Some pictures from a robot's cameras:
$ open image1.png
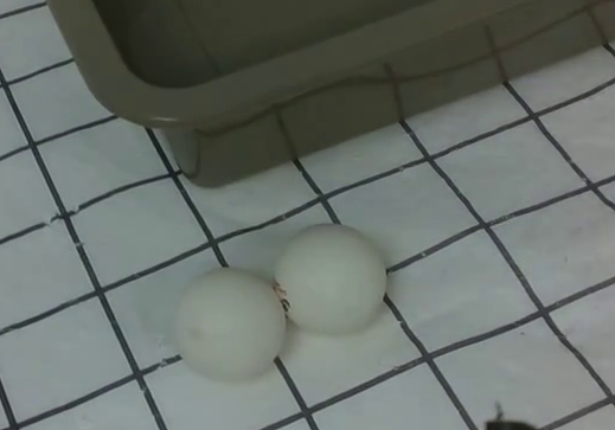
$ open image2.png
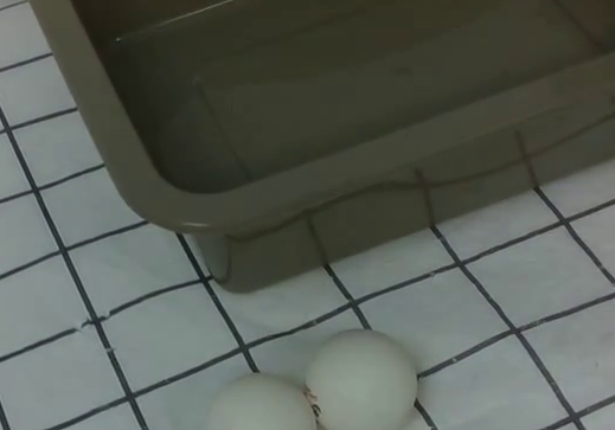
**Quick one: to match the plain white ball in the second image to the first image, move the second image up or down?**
up

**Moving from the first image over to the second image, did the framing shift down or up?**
up

